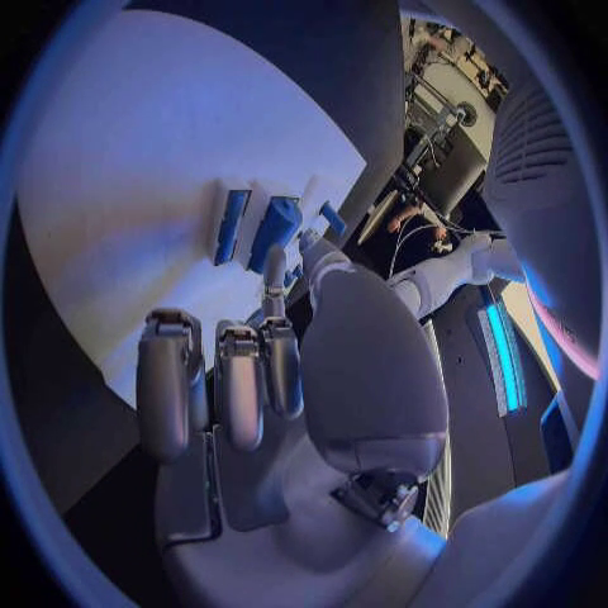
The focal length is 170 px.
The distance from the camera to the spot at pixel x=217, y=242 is 0.113 metres.
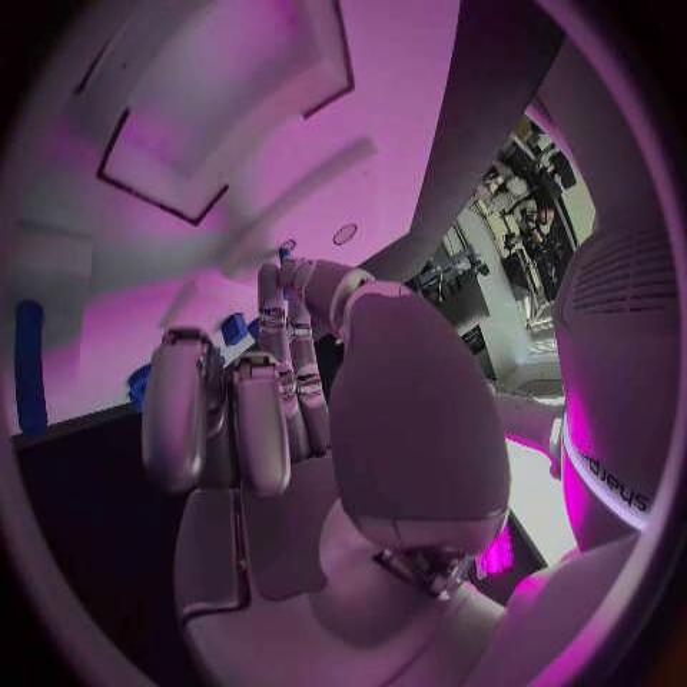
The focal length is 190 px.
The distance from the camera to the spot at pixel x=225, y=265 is 0.105 metres.
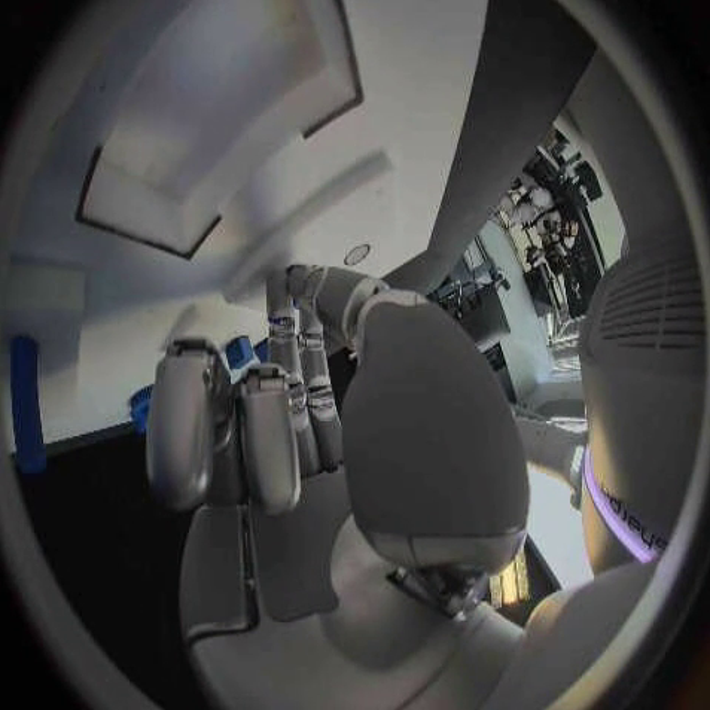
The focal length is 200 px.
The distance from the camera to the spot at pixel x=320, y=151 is 0.061 metres.
